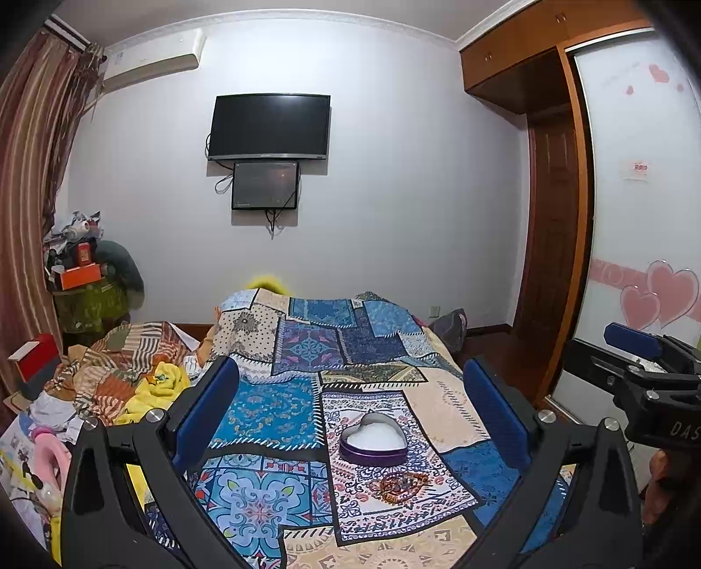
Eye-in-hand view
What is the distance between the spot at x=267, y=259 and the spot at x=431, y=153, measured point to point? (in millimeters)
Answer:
Roughly 1335 millimeters in a straight line.
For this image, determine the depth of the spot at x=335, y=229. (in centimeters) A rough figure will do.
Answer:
168 centimeters from the camera.
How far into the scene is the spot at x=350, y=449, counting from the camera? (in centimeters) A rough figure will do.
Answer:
About 33 centimeters.
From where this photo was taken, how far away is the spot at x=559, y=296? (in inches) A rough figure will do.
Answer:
It's 62 inches away.
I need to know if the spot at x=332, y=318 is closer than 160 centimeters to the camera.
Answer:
yep
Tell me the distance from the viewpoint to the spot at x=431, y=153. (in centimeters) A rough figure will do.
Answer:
About 169 centimeters from the camera.
